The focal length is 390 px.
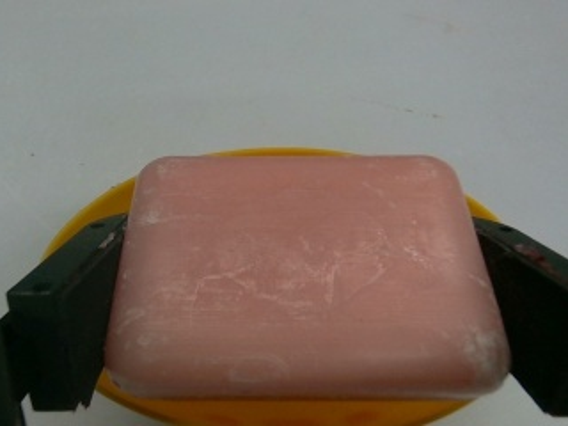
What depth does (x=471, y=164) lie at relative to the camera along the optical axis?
18.9cm

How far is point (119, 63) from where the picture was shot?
0.654ft

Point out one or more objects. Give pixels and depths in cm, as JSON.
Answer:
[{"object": "yellow dish", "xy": [107, 205], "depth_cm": 9.9}, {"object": "pink soap", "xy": [304, 274], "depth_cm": 6.6}]

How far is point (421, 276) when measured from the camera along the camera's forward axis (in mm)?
67

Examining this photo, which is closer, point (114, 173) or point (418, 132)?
point (114, 173)

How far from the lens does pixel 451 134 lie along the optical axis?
0.646 ft

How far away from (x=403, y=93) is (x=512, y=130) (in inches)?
2.21

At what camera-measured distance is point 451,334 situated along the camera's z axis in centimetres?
6.3

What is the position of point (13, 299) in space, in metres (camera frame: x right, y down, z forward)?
(-0.043, 0.014, 0.057)

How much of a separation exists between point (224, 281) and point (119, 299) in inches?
0.73

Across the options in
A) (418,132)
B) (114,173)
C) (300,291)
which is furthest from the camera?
(418,132)

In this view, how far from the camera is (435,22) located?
0.234 meters

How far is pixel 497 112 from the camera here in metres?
0.206

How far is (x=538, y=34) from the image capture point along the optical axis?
0.236 metres

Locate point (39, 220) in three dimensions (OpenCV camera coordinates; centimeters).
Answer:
(-10.4, 0.3, 15.6)

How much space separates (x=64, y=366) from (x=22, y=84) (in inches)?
7.31

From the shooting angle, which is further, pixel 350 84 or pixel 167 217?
pixel 350 84
